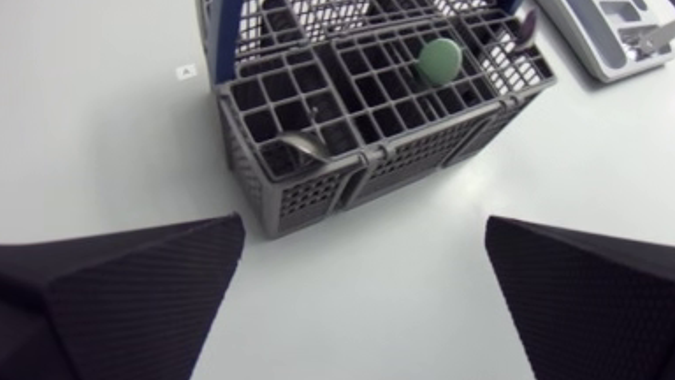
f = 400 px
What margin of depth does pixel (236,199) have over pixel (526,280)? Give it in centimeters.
20.5 cm
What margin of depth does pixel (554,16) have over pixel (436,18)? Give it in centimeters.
20.3 cm
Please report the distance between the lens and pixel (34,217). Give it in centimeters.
25.7 cm
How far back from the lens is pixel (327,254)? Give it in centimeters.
29.7 cm
